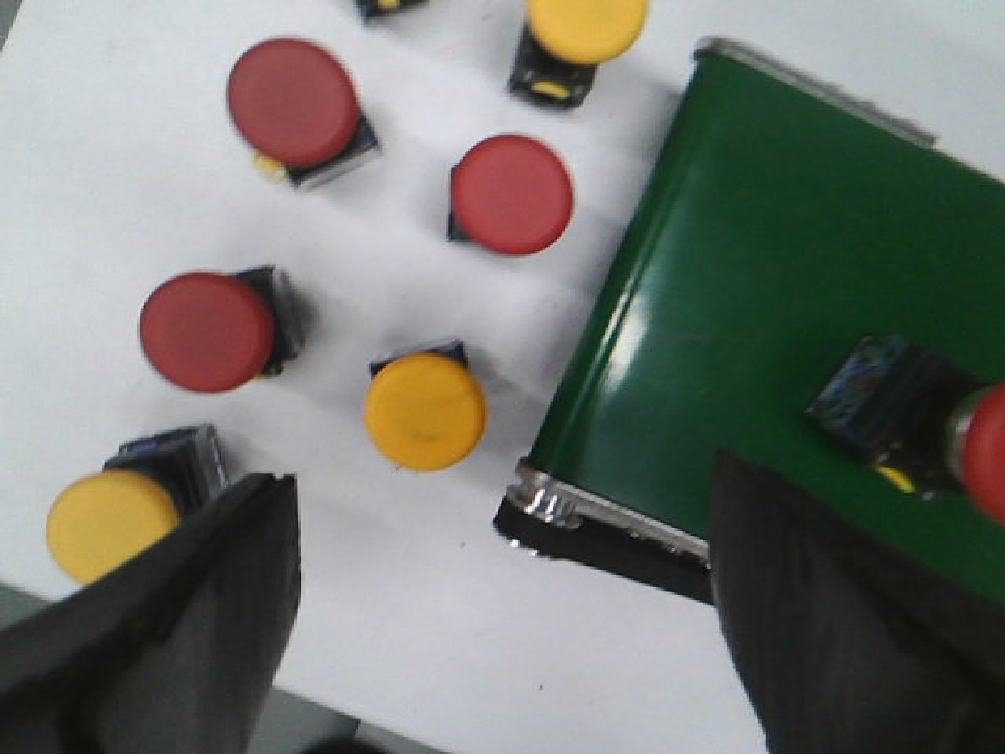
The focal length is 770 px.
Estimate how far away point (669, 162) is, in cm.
25.0
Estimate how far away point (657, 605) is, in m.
0.34
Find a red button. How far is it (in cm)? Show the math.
Pixel: (511, 187)
Opposite edges: (453, 194), (572, 194)
Apparent size = 572 - 453 = 119 px
Physical size ~ 3.7 cm
Distance = focal length * physical size / apparent size = 770 * 3.7 / 119 = 23.9 cm
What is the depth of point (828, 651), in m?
0.08
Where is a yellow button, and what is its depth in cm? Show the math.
Pixel: (427, 412)
Opposite edges: (366, 412), (486, 412)
Apparent size = 486 - 366 = 120 px
Physical size ~ 3.7 cm
Distance = focal length * physical size / apparent size = 770 * 3.7 / 120 = 23.7 cm
